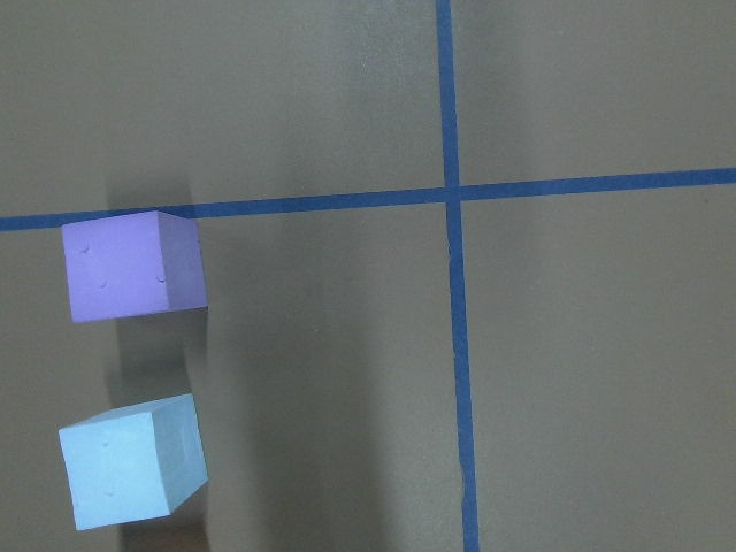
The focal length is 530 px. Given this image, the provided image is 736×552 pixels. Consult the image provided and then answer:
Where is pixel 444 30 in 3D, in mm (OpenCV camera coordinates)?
(52, -167, 363)

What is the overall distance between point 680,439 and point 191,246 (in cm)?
35.0

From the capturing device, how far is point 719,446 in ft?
1.140

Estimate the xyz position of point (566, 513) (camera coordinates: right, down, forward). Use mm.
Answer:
(132, 160, 354)

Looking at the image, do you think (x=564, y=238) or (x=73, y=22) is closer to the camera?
(x=564, y=238)

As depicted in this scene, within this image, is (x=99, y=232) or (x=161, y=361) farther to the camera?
(x=161, y=361)

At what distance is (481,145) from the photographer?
36.0cm

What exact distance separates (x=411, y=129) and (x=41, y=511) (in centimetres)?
37.9

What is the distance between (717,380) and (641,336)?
0.185 ft

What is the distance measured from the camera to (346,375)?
0.365 meters

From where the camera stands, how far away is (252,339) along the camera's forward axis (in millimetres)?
370

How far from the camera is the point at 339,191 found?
0.367 m

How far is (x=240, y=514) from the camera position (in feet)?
1.213

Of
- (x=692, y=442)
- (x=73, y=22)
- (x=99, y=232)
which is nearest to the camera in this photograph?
(x=99, y=232)

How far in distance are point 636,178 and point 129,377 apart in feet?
1.229

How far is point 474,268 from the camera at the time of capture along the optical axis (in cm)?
36.0

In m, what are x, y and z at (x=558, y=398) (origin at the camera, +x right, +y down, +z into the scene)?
(0.127, 0.083, 0.355)

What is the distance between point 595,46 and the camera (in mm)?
355

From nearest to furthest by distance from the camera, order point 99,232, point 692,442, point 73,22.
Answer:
1. point 99,232
2. point 692,442
3. point 73,22

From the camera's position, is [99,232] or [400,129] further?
[400,129]

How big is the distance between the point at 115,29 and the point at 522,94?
0.293 m

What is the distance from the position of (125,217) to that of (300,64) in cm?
15.8

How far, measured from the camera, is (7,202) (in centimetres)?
38.5
